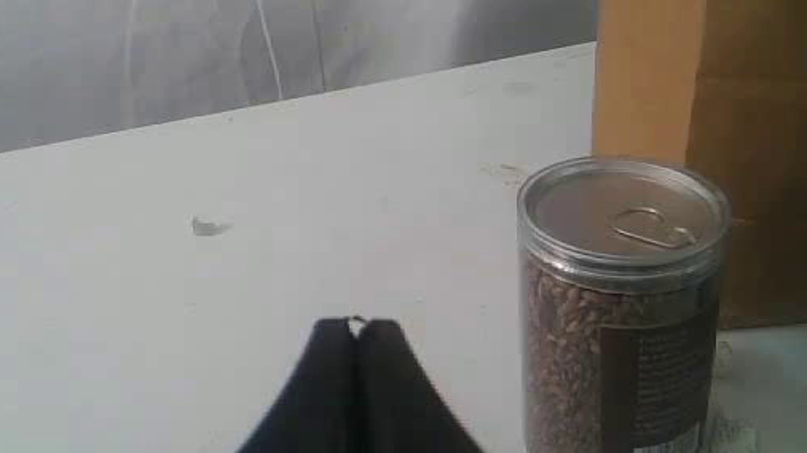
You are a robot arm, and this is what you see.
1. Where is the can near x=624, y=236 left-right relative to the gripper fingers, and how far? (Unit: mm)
Right 93 mm.
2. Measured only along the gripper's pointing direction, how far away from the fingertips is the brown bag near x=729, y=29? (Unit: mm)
199 mm.
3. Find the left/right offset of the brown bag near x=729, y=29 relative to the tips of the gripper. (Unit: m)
Right 0.143 m.
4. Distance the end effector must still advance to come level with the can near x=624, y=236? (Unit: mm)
143 mm.
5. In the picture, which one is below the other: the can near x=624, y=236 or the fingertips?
The fingertips.
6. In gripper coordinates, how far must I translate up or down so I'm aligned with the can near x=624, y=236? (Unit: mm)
Down 45 mm.
